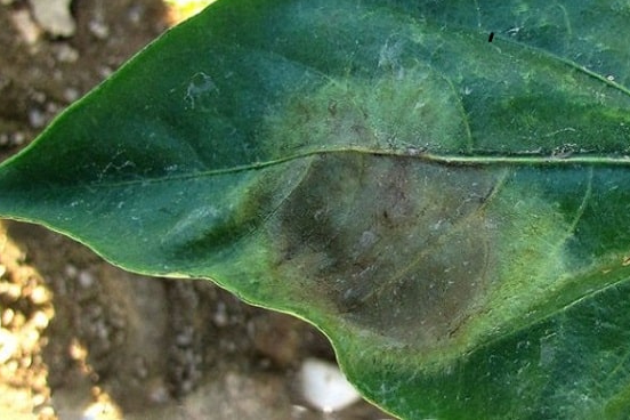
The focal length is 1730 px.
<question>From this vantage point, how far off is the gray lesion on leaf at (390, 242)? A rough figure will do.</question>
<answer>20 cm</answer>
